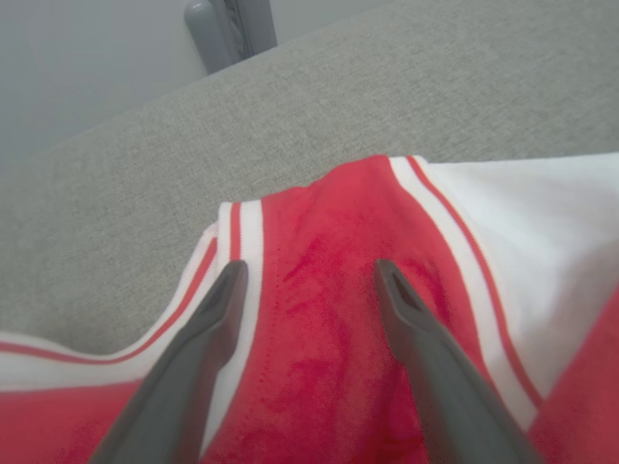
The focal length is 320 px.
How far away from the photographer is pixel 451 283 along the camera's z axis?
3.87 inches

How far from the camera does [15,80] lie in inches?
13.53

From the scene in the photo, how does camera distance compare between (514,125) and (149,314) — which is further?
(514,125)

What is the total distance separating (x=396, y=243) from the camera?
0.11m

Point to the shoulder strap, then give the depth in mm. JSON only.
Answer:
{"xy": [322, 309], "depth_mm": 100}

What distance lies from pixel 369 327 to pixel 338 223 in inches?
1.45

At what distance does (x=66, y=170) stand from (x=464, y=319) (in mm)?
189

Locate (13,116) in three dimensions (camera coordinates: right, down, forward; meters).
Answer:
(-0.357, -0.140, 0.374)

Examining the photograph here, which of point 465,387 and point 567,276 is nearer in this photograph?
point 465,387

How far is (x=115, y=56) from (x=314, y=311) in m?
0.44

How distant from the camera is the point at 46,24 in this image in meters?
0.32

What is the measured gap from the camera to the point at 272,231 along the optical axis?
116 millimetres

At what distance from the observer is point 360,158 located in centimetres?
14.0

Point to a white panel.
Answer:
(581,213)

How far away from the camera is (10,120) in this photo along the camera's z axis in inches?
14.79

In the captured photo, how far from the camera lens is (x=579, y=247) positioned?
0.10 meters

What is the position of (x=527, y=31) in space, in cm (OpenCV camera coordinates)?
(12.2, -11.3, 17.0)

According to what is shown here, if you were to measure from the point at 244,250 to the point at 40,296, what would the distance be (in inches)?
3.53
